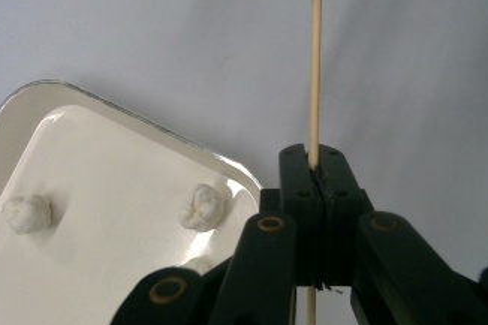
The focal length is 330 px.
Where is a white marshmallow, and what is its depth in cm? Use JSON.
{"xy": [27, 210], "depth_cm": 15.3}
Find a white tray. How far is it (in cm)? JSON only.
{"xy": [69, 149], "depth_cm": 17.1}
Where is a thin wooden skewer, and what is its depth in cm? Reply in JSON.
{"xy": [313, 158], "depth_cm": 9.6}
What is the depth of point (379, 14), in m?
0.16
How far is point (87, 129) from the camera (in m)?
0.17
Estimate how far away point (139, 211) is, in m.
0.16
